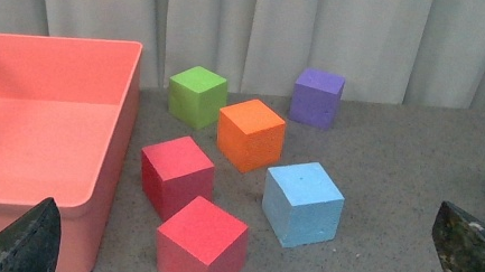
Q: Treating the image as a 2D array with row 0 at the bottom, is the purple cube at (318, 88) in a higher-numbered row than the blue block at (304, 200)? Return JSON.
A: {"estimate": "yes"}
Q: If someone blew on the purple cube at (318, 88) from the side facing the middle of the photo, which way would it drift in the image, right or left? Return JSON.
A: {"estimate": "right"}
